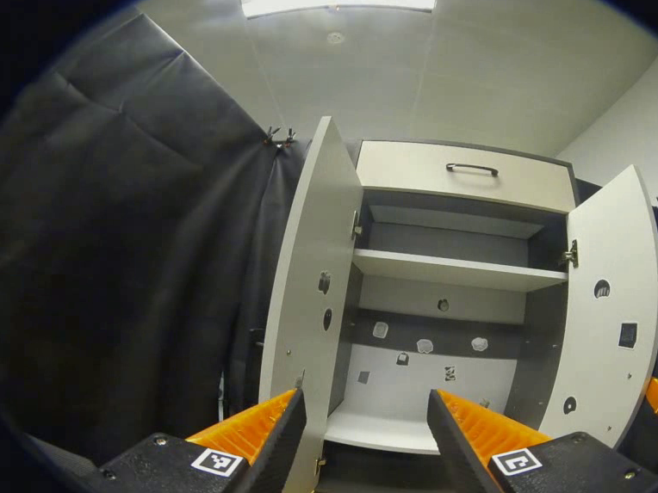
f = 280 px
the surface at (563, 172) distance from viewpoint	0.440m
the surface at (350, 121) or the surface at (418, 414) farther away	the surface at (350, 121)
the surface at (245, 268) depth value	0.926m
